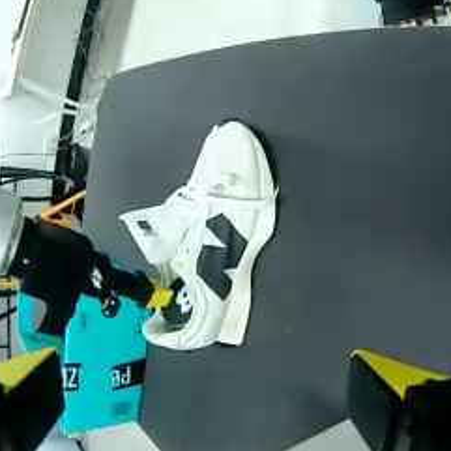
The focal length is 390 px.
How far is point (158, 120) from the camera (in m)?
0.691
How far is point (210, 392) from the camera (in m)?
0.540
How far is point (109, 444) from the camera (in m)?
2.588
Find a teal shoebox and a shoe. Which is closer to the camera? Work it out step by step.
Teal shoebox: pixel (101, 350), depth: about 62.5 cm
Shoe: pixel (204, 236), depth: about 44.6 cm
Depths: 44.6 < 62.5
Answer: shoe
